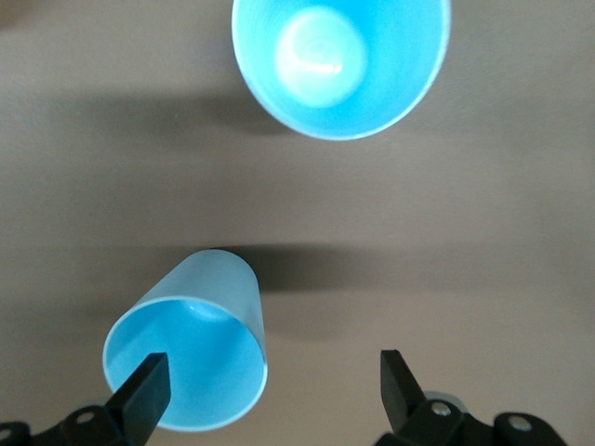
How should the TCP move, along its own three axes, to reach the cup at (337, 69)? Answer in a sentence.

Move the gripper 33 millimetres right, 144 millimetres up and 60 millimetres forward.

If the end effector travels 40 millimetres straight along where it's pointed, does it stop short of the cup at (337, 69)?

yes

